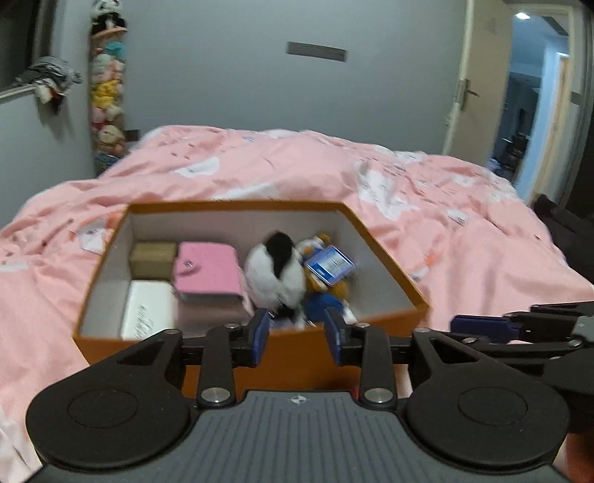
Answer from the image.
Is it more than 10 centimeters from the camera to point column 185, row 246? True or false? true
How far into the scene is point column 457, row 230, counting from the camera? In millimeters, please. 470 millimeters
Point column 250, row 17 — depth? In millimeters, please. 1367 millimeters
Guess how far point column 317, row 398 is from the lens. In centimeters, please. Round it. 6 centimeters
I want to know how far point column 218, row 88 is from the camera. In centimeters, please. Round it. 160 centimeters
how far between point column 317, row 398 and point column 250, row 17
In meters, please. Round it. 2.09 meters
